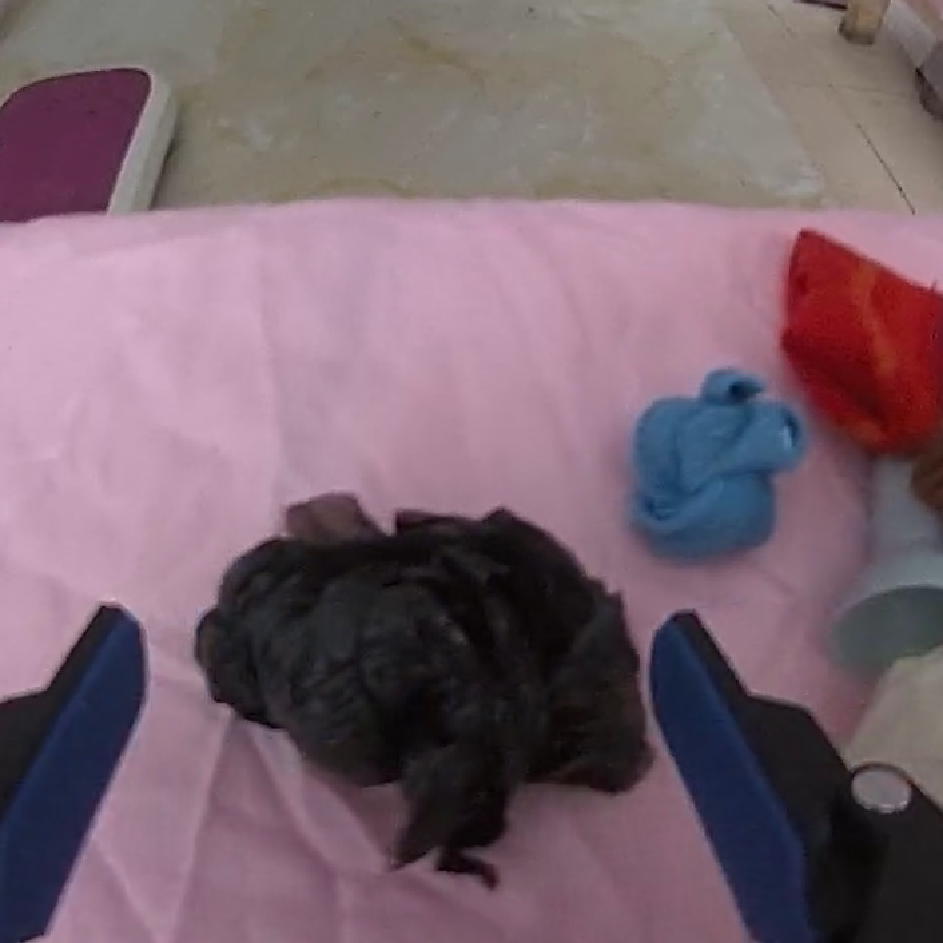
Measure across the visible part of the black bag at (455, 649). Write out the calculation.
Real size ≈ 5.0 cm
Endpoints: (337, 779), (556, 540)
Size in pixels = √((556 - 337)² + (779 - 540)²) = 324 px
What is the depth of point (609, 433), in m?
0.168
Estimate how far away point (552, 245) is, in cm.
19.5
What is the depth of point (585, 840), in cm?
12.3
